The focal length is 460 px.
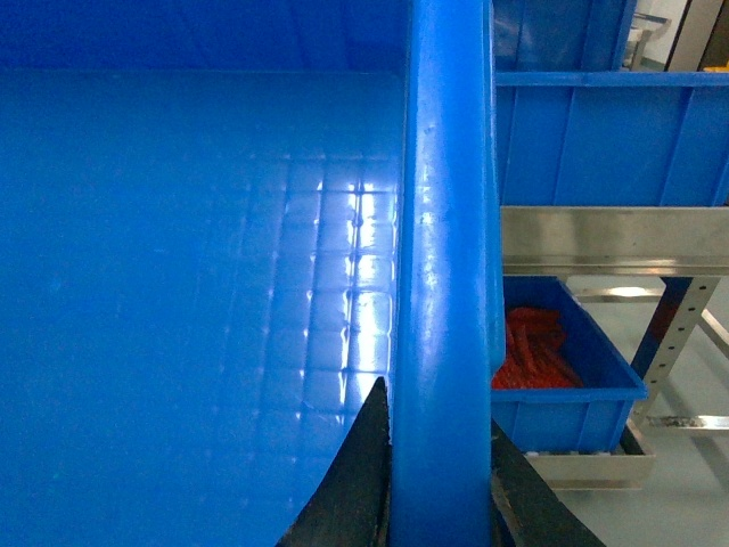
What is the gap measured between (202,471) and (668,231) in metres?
0.647

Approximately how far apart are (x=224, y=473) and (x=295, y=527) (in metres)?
0.175

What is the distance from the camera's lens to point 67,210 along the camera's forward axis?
269mm

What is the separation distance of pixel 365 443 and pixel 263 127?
24.9 cm

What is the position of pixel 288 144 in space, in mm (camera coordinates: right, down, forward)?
(-51, -83, 273)

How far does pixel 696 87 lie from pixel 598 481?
30.61 inches

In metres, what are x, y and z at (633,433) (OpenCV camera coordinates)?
(0.542, 0.314, 0.942)

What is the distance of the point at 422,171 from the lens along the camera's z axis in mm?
90

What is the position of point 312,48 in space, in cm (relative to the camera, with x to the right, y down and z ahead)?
(-3.7, -14.2, 27.4)

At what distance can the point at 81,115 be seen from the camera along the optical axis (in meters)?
0.291

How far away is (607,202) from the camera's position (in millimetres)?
606

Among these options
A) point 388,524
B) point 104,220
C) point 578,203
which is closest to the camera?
point 388,524

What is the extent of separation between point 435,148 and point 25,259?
0.890ft

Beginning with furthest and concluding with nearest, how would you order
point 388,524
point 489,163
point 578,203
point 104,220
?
point 578,203
point 104,220
point 489,163
point 388,524

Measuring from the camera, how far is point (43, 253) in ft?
0.857

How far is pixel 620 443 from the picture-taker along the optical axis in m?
0.960

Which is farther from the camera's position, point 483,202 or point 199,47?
point 199,47

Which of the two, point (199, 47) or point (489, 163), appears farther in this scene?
point (199, 47)

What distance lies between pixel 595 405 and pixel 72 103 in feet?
3.132

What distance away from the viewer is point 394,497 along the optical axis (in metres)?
0.071

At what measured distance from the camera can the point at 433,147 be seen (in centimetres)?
9.2

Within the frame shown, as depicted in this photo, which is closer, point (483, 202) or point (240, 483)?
point (483, 202)

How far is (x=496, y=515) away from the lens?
2.62 inches
